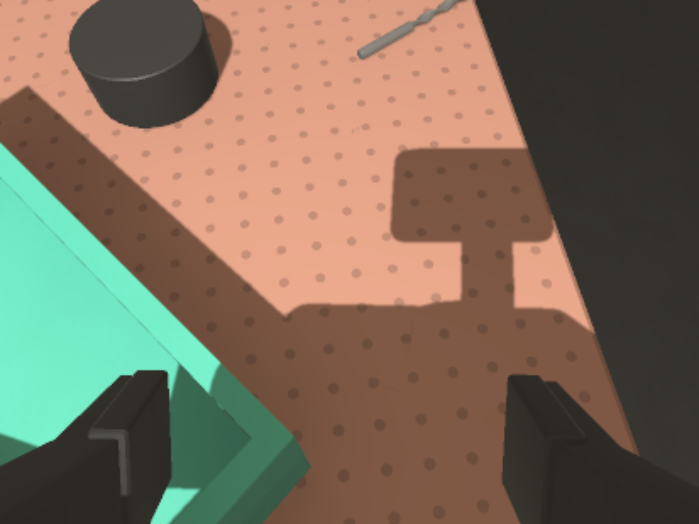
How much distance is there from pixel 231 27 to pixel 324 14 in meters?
0.039

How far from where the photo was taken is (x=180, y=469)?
0.160 m

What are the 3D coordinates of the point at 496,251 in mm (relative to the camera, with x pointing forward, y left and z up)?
(189, -46, 4)

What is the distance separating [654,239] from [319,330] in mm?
1195

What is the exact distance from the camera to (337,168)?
8.02 inches

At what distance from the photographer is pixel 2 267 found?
186mm

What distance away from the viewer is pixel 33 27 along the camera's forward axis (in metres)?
0.238

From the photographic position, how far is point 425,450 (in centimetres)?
16.4

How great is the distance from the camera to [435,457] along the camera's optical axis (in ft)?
0.535

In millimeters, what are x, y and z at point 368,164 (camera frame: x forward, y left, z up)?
(204, -6, 34)

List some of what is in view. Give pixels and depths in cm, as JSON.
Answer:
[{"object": "cylinder", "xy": [146, 56], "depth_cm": 19.4}]

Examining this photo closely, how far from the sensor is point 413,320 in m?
0.179

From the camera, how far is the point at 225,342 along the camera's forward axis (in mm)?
178
